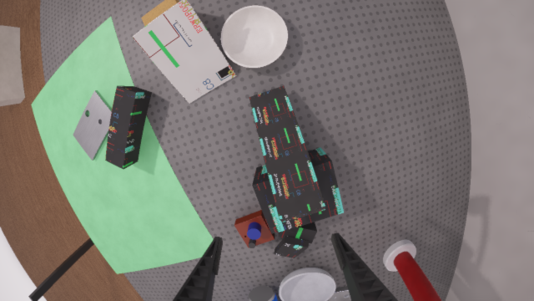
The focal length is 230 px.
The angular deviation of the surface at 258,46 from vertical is 90 deg.
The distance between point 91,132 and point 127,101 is 6.7 inches.
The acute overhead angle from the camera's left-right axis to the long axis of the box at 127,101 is 70 deg.
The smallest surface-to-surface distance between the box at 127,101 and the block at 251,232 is 9.5 inches.
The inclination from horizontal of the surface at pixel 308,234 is 1 deg.
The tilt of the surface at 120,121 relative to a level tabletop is 0 deg.
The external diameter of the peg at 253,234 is 1.0 inches.
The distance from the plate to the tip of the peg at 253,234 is 0.9 inches.
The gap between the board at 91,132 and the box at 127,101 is 0.8 inches.
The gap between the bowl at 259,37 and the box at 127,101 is 6.5 inches.
